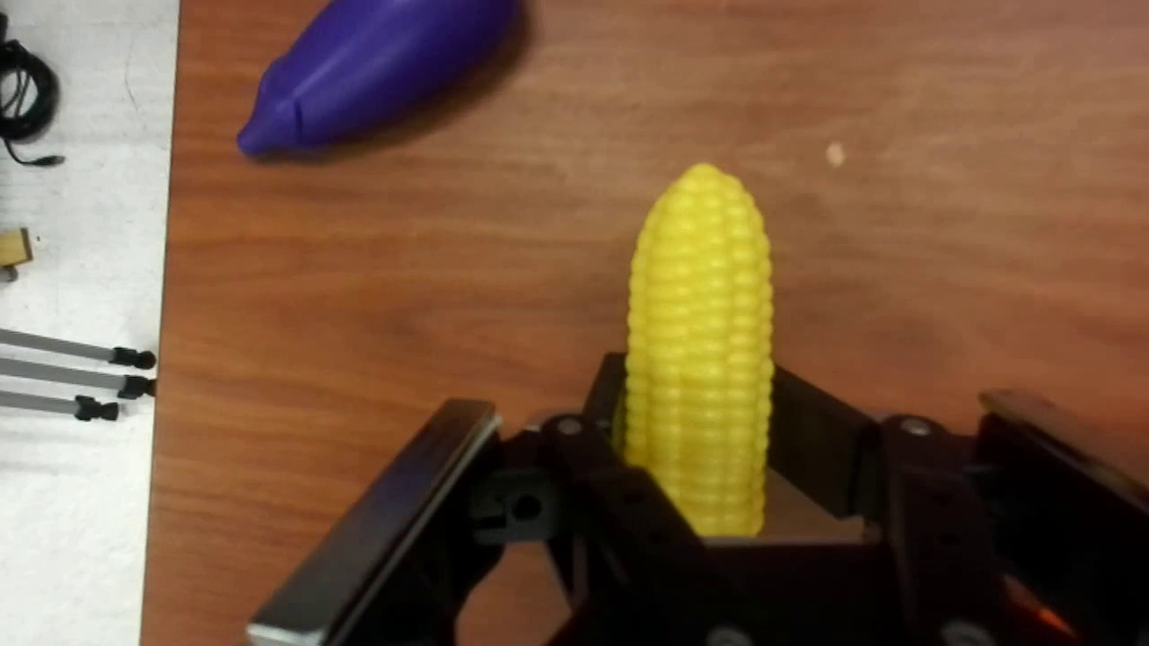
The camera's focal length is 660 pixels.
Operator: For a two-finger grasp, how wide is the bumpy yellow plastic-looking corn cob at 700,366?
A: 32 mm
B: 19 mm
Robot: A
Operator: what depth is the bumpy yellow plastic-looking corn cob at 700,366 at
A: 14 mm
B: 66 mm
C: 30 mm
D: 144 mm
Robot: D
